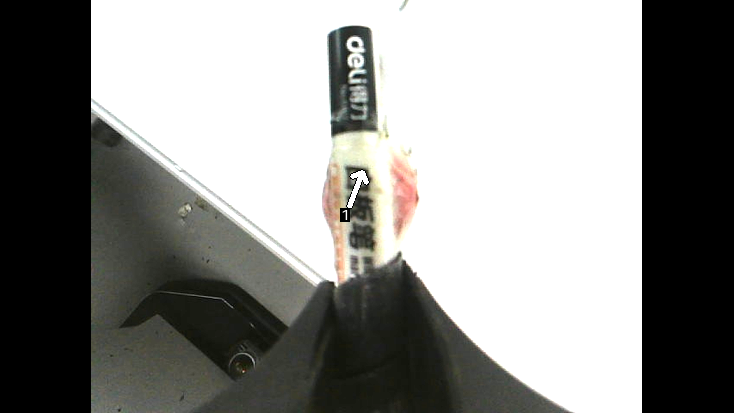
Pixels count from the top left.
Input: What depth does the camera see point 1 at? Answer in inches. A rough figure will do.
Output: 4 inches
